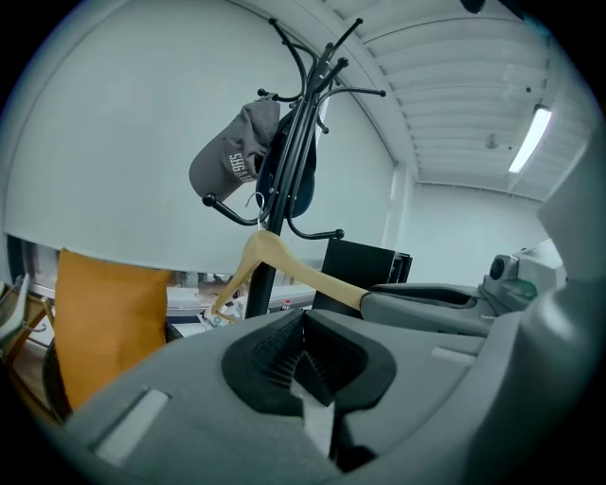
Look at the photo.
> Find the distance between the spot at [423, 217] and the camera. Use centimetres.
About 223.5 centimetres.
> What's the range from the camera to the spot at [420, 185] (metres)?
About 2.302 metres.
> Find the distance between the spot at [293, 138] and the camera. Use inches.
About 10.4 inches.
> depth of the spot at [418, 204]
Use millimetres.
About 2323 millimetres.
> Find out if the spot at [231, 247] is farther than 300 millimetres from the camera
Yep.
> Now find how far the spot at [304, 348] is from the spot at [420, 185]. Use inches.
About 136.3 inches.
